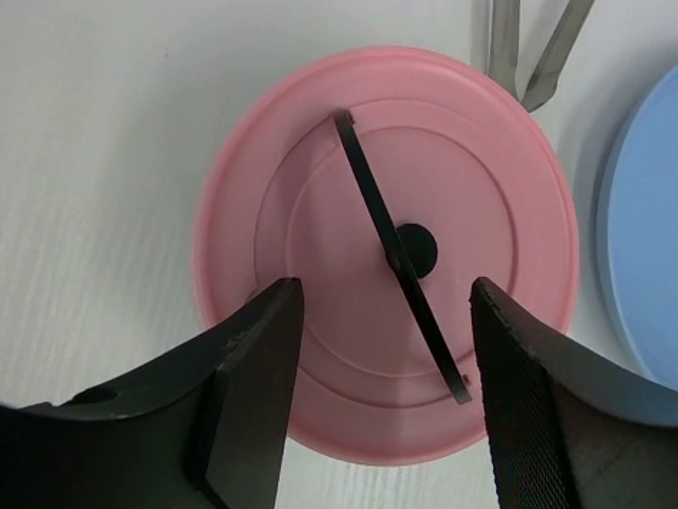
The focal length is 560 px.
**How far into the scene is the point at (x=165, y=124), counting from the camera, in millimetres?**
211

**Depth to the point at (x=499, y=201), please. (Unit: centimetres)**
16.2

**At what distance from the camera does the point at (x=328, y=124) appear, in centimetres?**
15.3

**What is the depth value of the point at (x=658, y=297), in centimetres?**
26.2

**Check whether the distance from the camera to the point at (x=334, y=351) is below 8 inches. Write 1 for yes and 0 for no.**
1

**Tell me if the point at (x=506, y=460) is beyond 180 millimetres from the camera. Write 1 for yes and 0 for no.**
0

